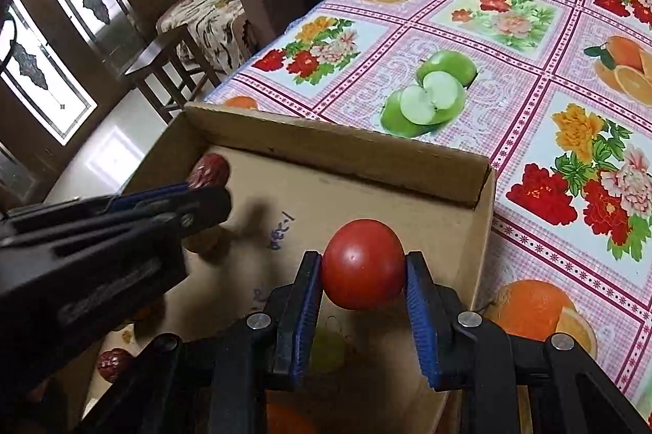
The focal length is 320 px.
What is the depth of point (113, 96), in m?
2.186
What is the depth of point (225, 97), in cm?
25.6
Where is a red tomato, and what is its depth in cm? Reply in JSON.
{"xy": [362, 265], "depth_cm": 10.5}
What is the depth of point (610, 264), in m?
0.121
